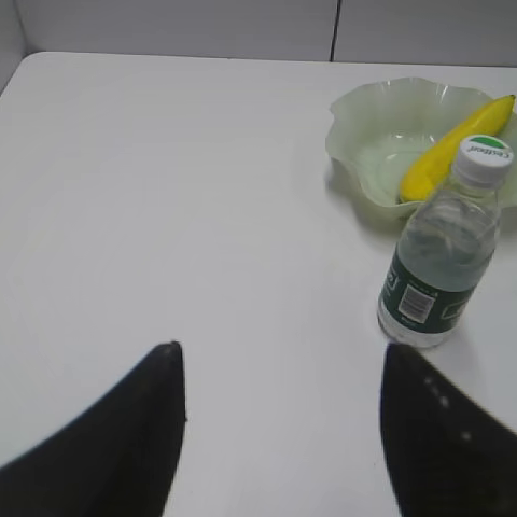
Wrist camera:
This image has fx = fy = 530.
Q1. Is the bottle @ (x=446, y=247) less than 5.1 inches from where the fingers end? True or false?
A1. false

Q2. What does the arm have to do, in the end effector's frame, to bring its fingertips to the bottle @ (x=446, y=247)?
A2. right 4.2 inches; down 1.9 inches; forward 8.3 inches

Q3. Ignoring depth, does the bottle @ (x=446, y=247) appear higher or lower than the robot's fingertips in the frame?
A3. higher

